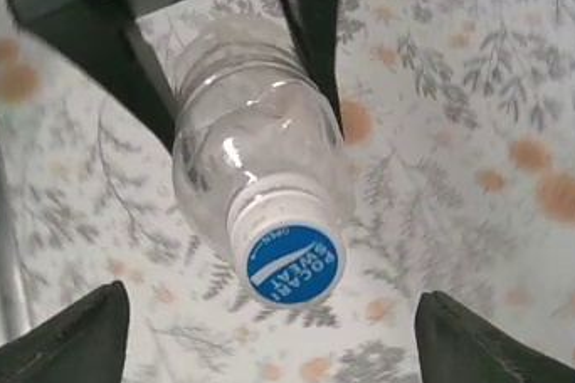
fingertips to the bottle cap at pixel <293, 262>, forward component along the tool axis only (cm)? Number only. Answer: 2.3
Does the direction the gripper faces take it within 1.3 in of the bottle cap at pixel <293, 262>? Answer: Yes.
